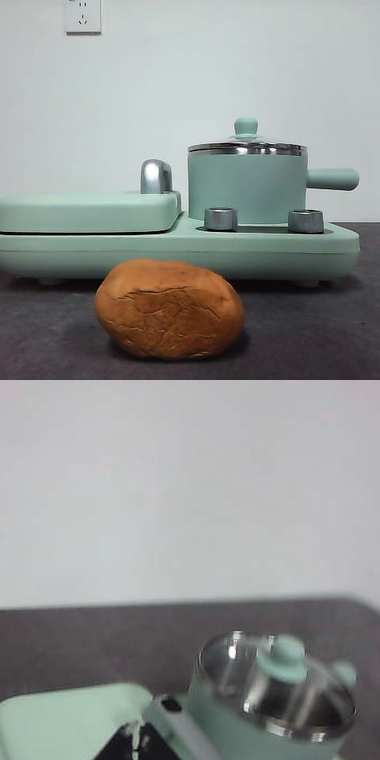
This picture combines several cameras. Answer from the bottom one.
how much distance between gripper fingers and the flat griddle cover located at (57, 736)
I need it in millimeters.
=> about 332 millimeters
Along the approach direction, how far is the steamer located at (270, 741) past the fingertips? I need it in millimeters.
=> about 260 millimeters
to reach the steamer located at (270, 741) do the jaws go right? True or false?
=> true
